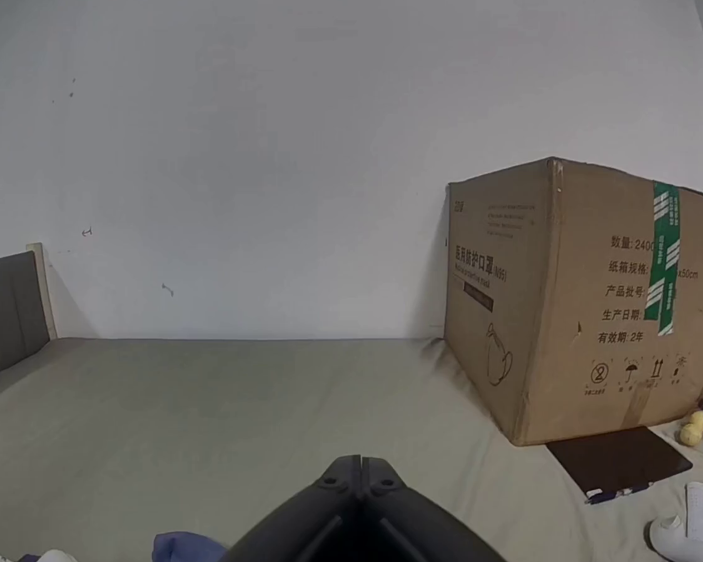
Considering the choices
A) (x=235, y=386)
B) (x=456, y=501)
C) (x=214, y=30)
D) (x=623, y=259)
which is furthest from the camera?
(x=214, y=30)

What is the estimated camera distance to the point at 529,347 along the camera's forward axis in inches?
21.24

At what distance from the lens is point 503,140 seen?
103.6 cm

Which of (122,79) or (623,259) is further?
(122,79)

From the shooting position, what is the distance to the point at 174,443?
549 mm

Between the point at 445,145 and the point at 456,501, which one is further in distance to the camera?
the point at 445,145

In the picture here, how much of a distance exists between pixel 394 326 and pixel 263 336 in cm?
43.6

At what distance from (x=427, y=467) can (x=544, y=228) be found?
42.2 cm

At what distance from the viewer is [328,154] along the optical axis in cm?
104.7

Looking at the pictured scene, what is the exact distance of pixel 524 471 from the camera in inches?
18.86

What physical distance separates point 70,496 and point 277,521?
1.919 feet

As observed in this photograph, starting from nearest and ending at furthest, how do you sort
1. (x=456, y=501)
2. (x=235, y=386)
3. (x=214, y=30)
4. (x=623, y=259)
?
(x=456, y=501) < (x=623, y=259) < (x=235, y=386) < (x=214, y=30)

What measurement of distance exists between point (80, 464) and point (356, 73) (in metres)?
1.208

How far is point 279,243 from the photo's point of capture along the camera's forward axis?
3.590ft

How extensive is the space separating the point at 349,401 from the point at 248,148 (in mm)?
802

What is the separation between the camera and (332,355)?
3.249ft

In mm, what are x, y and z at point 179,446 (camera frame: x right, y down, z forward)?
(-312, 290, 545)

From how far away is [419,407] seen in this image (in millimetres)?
704

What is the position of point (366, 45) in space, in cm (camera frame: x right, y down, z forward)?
(4.3, -74.9, 97.8)

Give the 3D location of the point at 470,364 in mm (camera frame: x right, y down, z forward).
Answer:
(300, 207, 850)

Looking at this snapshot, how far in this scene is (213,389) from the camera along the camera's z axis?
76.8cm

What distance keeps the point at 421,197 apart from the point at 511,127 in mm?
392

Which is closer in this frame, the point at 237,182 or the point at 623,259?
the point at 623,259
